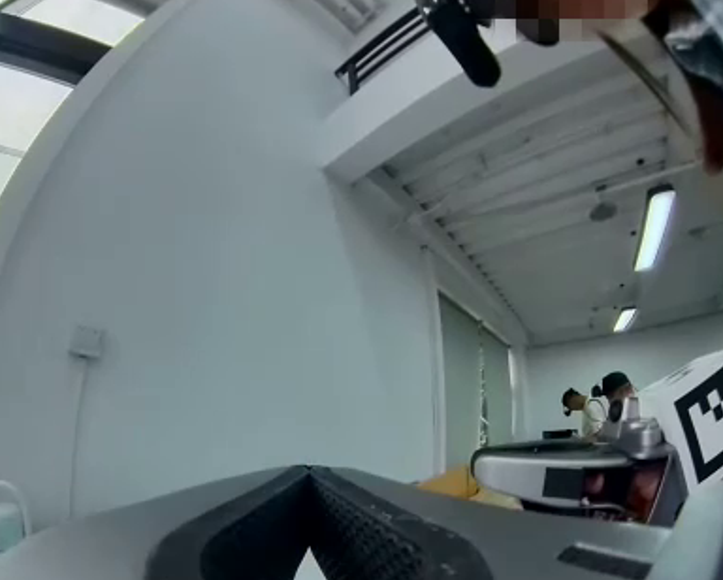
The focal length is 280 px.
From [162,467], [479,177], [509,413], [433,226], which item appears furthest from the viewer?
[509,413]

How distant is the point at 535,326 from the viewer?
4.785 meters

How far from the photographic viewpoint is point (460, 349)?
2.911 m

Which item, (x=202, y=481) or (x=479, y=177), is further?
(x=479, y=177)

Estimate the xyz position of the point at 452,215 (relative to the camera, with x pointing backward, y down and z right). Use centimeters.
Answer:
(-235.8, -61.4, 75.4)

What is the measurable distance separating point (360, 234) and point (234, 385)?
1.106m

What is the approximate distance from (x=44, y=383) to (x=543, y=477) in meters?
0.908

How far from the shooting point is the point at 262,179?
3.798ft

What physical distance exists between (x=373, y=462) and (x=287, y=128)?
5.741 ft

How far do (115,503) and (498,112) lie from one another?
239.8 centimetres

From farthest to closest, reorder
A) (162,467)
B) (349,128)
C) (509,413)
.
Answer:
1. (509,413)
2. (349,128)
3. (162,467)

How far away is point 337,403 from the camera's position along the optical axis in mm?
1134

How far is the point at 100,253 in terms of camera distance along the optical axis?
0.590 m

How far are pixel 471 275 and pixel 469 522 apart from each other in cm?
299.8

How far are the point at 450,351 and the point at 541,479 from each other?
2.669m

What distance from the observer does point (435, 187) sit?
82.19 inches

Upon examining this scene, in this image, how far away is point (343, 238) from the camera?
1.495 m

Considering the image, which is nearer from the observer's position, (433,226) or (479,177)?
(479,177)

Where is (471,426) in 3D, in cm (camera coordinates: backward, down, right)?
(-277.2, 139.3, 121.0)

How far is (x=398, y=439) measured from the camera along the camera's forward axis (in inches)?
55.87

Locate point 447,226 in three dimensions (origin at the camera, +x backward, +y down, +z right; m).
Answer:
(-2.495, -0.549, 0.745)

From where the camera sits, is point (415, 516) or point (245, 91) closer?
point (415, 516)

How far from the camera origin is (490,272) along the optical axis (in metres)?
3.185
